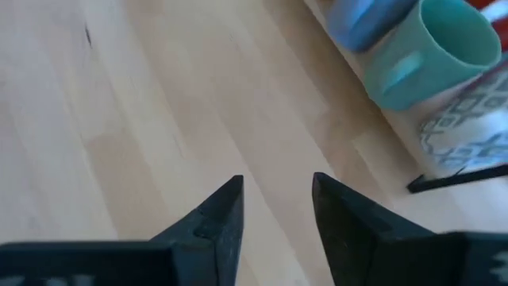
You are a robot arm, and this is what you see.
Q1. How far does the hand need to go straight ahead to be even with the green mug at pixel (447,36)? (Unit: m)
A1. 0.202m.

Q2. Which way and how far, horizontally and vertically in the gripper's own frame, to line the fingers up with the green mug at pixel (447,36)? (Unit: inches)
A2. Right 7.8in and up 2.7in.

